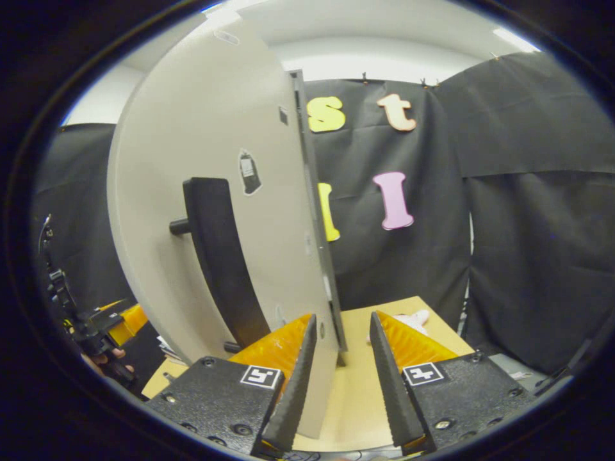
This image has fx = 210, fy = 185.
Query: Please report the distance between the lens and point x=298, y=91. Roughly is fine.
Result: ~377 mm
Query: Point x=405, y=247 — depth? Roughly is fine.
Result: ~928 mm
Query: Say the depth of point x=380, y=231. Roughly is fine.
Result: ~929 mm
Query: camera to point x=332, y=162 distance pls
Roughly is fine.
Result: ~917 mm
